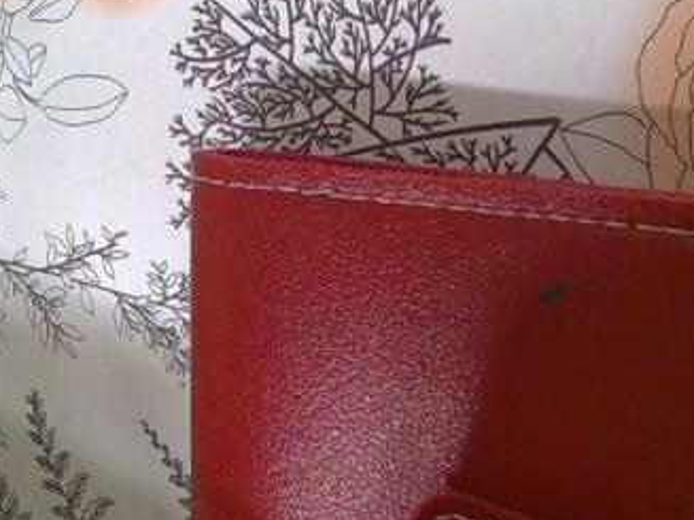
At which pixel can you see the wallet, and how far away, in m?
(467, 364), 0.091 m

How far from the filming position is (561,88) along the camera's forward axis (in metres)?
0.097

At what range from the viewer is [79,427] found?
0.153m

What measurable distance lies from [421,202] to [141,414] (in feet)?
0.250

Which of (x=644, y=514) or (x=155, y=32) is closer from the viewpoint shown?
(x=644, y=514)

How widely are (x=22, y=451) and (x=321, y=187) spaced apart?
0.327 ft

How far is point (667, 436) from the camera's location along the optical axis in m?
0.081

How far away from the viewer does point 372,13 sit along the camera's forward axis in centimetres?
10.9

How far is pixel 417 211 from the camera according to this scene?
0.299ft

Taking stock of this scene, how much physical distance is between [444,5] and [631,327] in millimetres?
48

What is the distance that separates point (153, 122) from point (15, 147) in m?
0.034

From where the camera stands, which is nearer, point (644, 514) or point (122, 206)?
point (644, 514)

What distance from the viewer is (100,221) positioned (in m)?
0.143

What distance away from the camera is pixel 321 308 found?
0.100 metres

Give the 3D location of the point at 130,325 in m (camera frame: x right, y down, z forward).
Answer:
(-0.036, 0.011, 0.143)

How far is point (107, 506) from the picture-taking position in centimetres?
15.3

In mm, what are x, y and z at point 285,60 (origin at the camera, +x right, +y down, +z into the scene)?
(-9, -28, 118)

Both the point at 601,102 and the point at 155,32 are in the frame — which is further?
the point at 155,32
